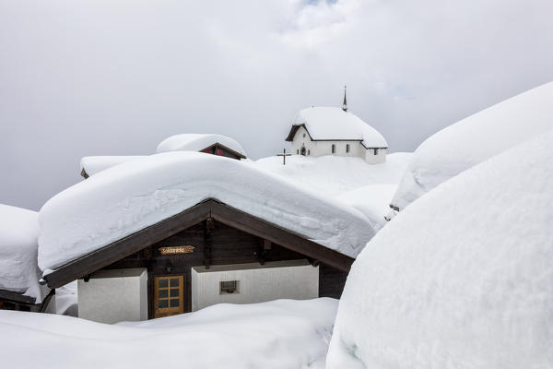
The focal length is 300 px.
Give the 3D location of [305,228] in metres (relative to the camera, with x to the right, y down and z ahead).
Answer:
(0.60, 0.90, 6.26)

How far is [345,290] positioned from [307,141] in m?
31.9

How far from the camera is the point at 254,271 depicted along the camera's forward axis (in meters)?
6.53

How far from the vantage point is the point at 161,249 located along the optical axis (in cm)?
622

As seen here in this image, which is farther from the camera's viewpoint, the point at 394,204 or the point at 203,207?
the point at 394,204

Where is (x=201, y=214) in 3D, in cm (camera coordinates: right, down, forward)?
(-140, 56, 566)

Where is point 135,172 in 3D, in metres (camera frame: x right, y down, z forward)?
(-2.78, -0.25, 5.99)

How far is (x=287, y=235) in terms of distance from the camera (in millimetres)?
6020

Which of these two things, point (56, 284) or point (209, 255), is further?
point (209, 255)

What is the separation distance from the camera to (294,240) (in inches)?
239

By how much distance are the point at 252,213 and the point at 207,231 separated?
3.63 feet

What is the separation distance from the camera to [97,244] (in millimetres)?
5250

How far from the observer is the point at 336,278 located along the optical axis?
742 centimetres

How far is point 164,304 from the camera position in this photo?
20.8 ft

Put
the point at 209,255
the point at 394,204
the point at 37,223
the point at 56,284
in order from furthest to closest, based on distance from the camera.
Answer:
the point at 394,204, the point at 37,223, the point at 209,255, the point at 56,284

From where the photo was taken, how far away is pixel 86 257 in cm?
509

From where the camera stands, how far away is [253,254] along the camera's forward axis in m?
6.70

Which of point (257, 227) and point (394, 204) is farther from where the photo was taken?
point (394, 204)

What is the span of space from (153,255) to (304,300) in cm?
331

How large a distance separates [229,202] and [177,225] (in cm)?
105

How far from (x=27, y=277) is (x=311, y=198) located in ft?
19.8

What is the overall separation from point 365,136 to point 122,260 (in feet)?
102

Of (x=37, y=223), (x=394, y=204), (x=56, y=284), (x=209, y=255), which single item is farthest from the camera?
(x=394, y=204)
